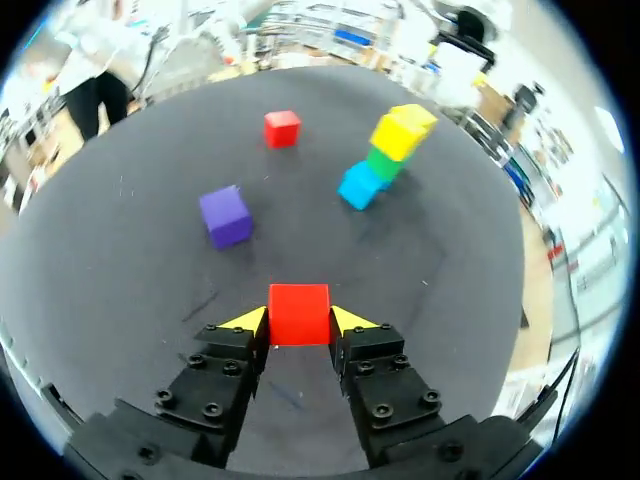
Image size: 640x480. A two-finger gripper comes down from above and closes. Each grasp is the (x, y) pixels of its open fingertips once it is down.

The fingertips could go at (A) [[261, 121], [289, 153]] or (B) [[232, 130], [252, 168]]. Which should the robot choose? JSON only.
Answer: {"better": "A", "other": "misses"}

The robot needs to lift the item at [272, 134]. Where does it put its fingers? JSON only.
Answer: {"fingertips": [[256, 137], [302, 132]]}

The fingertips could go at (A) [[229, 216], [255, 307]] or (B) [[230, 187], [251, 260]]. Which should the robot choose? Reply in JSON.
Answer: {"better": "B", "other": "finger_hits_object"}

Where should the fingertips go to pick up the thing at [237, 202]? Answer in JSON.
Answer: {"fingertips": [[195, 234], [258, 213]]}

